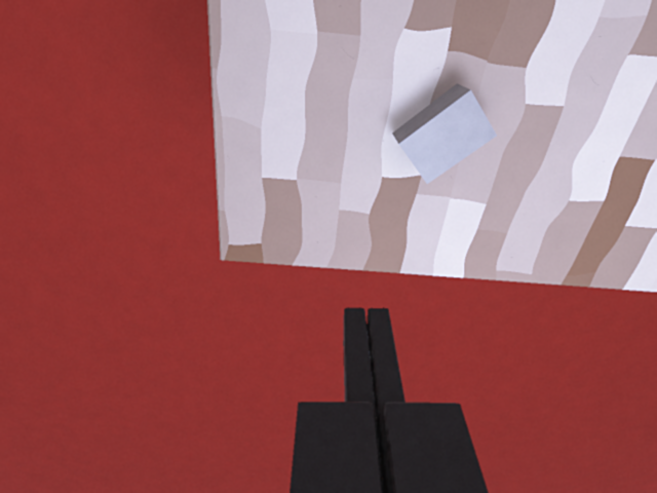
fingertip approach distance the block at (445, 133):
0.299 m
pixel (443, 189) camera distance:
0.466 m
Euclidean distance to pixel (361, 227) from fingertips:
0.371 m
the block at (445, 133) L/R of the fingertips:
Right
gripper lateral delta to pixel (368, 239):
Right: 0.035 m
